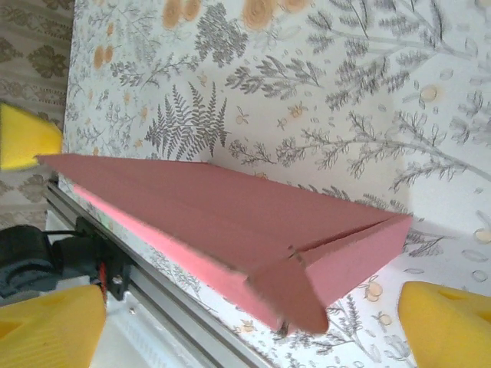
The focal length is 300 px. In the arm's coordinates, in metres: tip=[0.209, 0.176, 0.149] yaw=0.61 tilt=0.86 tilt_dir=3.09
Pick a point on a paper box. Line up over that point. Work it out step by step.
Paper box: at (284, 249)
Going straight down, the gripper lands at: (392, 242)
Gap right in the picture ≈ 0.005 m (measured parallel to the ground, though from here the point appears left of the landing spot)
Gap up in the picture ≈ 0.014 m (measured parallel to the ground, though from here the point appears below the landing spot)
Picture right, in the arm's axes = (cos(yaw), sin(yaw)) = (cos(0.61), sin(0.61)) = (0.820, 0.573)
Picture up, in the arm's axes = (-sin(yaw), cos(yaw)) = (-0.573, 0.820)
Move = gap right · picture right + gap up · picture up = 0.005 · (0.820, 0.573) + 0.014 · (-0.573, 0.820) = (-0.004, 0.014) m
Target = tip + move = (0.209, 0.176) + (-0.004, 0.014) = (0.205, 0.190) m
Distance to move = √((-0.004)² + 0.014²) = 0.015 m
Lined up before the move (within 0.02 m)? 0.015 < 0.02, so yes
